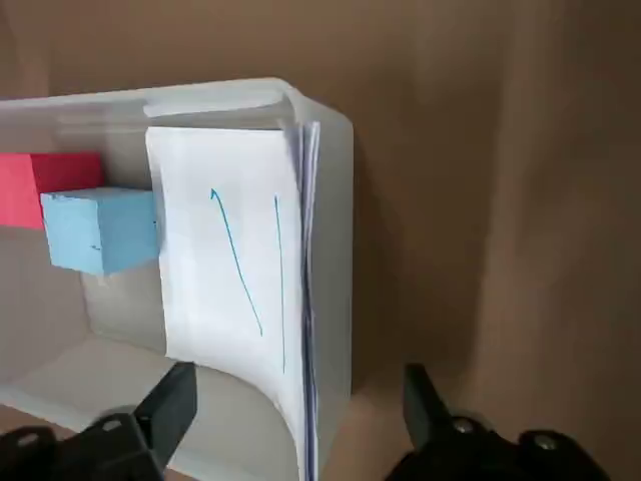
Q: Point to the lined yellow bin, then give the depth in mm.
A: lined yellow bin not visible
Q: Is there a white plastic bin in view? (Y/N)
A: Y
